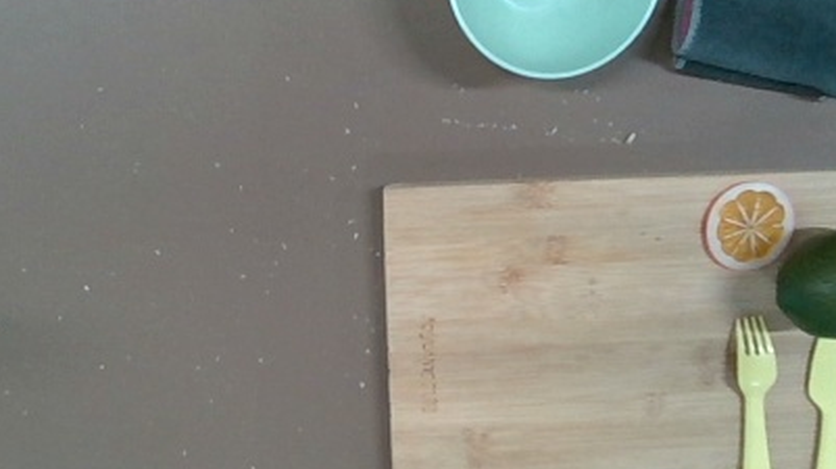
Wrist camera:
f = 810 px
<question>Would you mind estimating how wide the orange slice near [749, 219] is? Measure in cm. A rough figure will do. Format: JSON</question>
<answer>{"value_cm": 6}</answer>
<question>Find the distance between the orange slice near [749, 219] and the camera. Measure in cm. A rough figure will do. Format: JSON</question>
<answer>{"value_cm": 51}</answer>
